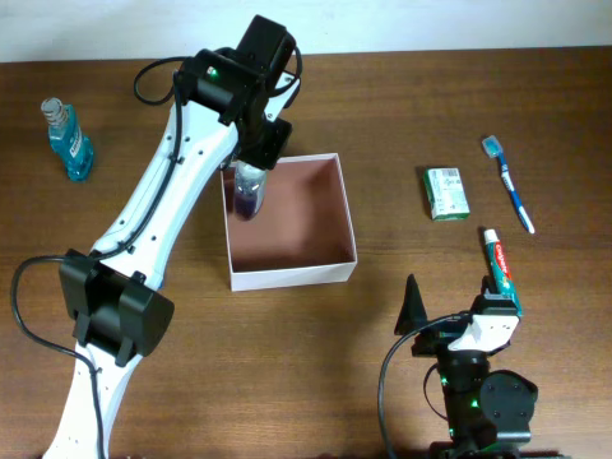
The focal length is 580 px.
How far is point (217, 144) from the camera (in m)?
0.548
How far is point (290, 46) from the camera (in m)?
0.644
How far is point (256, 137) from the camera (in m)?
0.688
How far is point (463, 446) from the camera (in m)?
0.650
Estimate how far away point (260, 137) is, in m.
0.699
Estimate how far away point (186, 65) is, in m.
0.573
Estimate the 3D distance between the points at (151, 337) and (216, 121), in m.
0.216
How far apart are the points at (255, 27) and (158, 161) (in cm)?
19.2
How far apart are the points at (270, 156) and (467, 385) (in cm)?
35.8
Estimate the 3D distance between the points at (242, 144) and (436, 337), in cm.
32.7
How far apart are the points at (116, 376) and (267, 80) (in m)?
0.352
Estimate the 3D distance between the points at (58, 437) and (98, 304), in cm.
18.8
